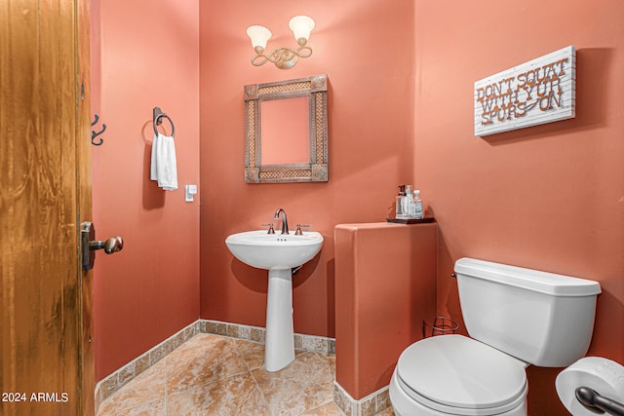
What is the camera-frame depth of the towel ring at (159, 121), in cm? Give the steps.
Edge pixels: (157, 106), (157, 133)
Real size across the line of sight: about 16.7 cm
Apparent size = 133 - 106 = 27 px
Focal length: about 270 px
Depth = focal length * real size / apparent size = 270 * 16.7 / 27 = 167.0 cm
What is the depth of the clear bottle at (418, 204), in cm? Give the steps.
Edge pixels: (418, 189), (418, 218)
Real size across the line of sight: about 16.5 cm
Apparent size = 218 - 189 = 29 px
Depth = focal length * real size / apparent size = 270 * 16.5 / 29 = 153.6 cm
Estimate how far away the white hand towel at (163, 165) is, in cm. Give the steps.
Edge pixels: (163, 135), (163, 189)
Real size across the line of sight: about 33.6 cm
Apparent size = 189 - 135 = 54 px
Depth = focal length * real size / apparent size = 270 * 33.6 / 54 = 168.0 cm
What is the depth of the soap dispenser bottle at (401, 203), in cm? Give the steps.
Edge pixels: (401, 185), (401, 218)
Real size across the line of sight: about 19.3 cm
Apparent size = 218 - 185 = 33 px
Depth = focal length * real size / apparent size = 270 * 19.3 / 33 = 157.9 cm
